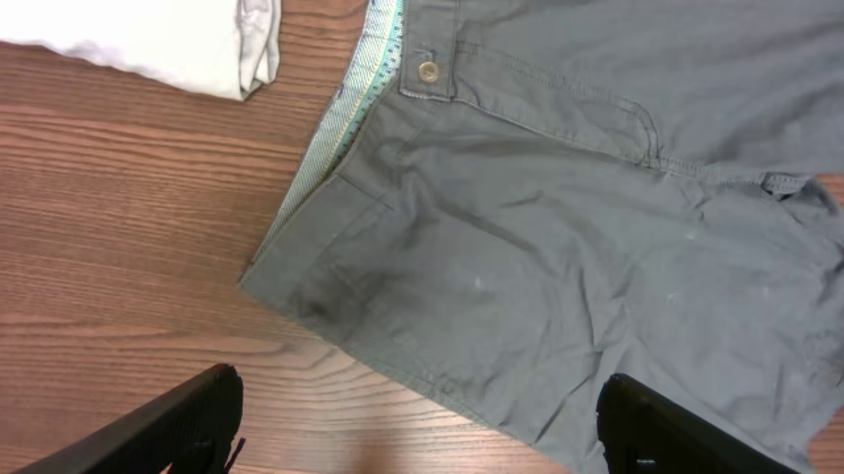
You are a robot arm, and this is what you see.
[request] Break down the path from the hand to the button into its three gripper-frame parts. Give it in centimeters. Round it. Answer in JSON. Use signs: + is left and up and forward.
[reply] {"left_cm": 0, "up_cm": 4, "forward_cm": 28}
